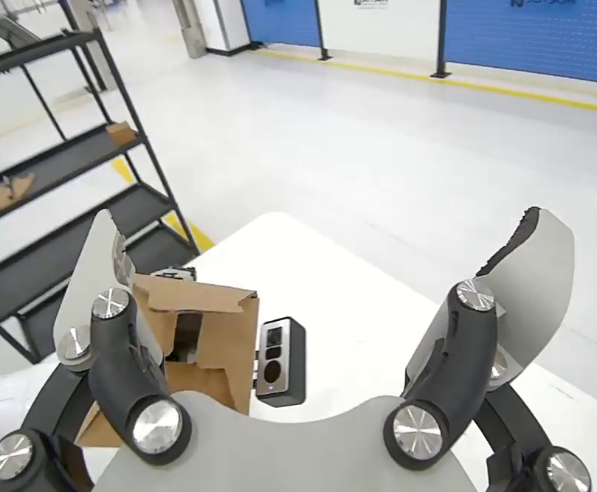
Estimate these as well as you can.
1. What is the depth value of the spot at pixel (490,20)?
The spot at pixel (490,20) sits about 2.400 metres away.
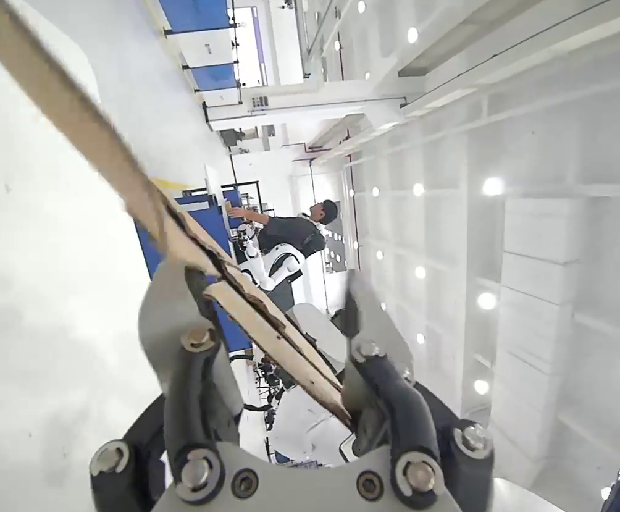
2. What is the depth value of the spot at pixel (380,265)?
The spot at pixel (380,265) sits about 10.241 metres away.
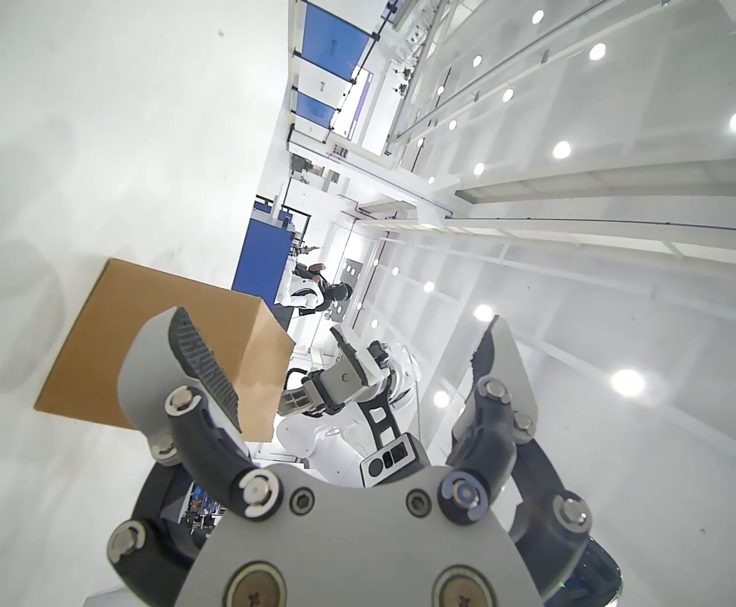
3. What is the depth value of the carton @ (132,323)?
The carton @ (132,323) sits about 0.138 metres away.
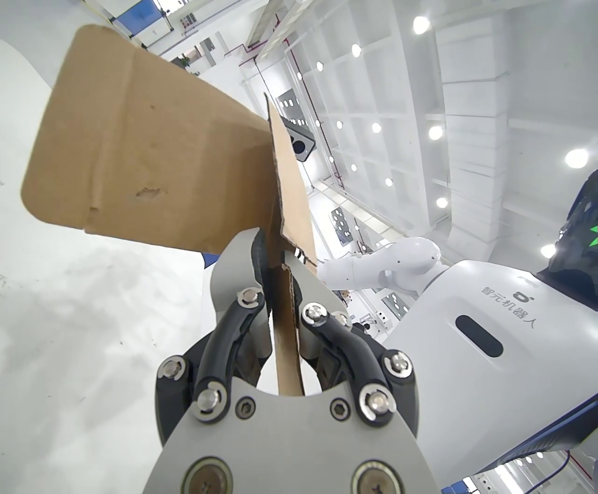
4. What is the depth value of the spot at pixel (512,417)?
The spot at pixel (512,417) sits about 0.246 metres away.
